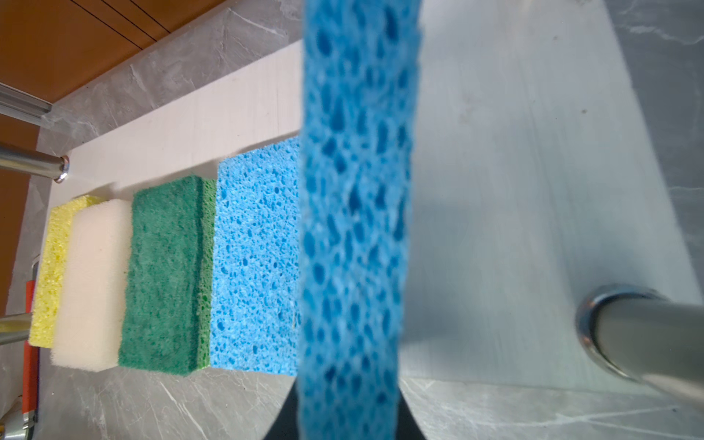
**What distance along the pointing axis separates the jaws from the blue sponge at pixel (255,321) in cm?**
4.3 cm

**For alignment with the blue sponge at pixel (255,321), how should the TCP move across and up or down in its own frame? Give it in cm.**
5.5 cm left, 3.2 cm down

